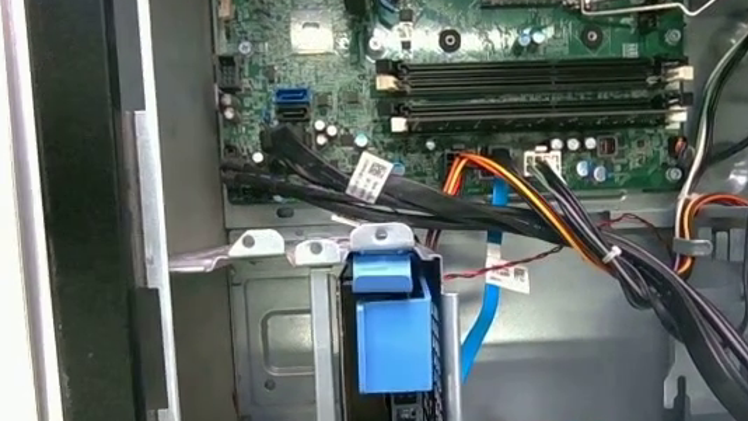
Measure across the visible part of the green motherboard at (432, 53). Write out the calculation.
Real span ~ 24.3 cm
Opposite edges: (216, 53), (682, 53)
Span in the image = 682 - 216 = 466 px
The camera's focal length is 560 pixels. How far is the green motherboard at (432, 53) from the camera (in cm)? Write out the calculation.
Distance = focal length * real span / span in the image = 560 * 24.3 / 466 = 29.2 cm
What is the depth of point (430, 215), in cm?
23.3
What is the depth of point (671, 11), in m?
0.288
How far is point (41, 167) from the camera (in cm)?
13.2
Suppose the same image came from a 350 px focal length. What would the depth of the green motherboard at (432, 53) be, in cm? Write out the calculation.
Distance = focal length * real span / span in the image = 350 * 24.3 / 466 = 18.3 cm
